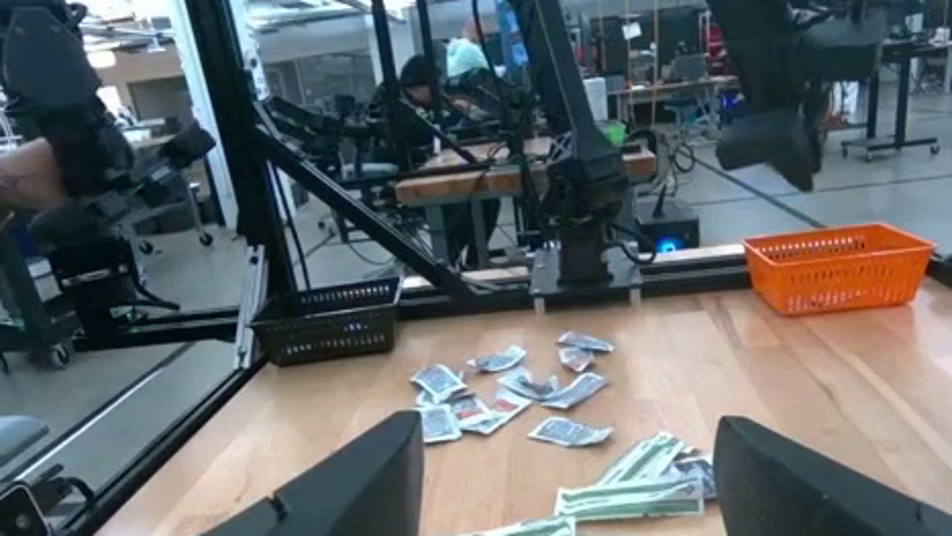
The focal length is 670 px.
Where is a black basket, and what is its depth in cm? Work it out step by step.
Location: (321, 325)
Edge pixels: (256, 333), (396, 313)
Apparent size = sqrt((396 - 256)^2 + (333 - 313)^2) = 141 px
True size: about 14.2 cm
Depth = focal length * true size / apparent size = 670 * 14.2 / 141 = 67.5 cm
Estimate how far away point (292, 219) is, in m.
0.80
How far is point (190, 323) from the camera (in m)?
0.80
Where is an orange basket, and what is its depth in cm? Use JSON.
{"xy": [838, 268], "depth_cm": 62.7}
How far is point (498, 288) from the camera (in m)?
0.78
